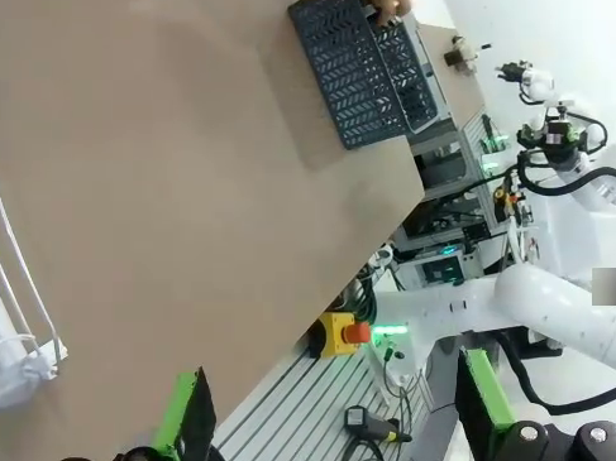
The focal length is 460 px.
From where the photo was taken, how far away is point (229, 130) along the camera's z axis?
21.56 inches

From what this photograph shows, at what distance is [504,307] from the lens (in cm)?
78.9

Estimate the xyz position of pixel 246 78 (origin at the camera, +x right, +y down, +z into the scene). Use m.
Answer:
(-0.084, -0.204, 0.594)

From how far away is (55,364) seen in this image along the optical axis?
313mm

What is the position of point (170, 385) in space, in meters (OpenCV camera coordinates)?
(-0.129, 0.145, 0.401)

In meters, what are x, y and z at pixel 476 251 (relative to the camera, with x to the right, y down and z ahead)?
(1.128, 0.145, 2.947)

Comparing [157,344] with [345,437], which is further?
[345,437]

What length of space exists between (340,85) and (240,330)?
0.447 meters

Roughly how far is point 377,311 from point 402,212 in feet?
0.708

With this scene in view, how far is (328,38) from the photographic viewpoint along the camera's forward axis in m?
0.713

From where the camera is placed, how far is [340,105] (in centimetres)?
75.4

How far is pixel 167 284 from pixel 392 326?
0.609 metres

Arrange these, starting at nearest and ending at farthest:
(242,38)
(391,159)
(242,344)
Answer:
(242,344) → (242,38) → (391,159)

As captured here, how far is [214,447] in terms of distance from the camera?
58.2cm

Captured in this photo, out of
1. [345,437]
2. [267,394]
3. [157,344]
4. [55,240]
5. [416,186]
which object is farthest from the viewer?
[416,186]

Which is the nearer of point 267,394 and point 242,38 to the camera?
point 242,38

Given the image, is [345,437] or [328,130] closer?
[328,130]

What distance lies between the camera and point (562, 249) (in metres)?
2.433

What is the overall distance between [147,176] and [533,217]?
8.623 feet

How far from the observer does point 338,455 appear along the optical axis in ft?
2.591

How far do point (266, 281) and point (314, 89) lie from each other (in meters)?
0.361

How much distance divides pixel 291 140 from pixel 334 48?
0.192 meters

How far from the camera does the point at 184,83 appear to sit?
498 mm
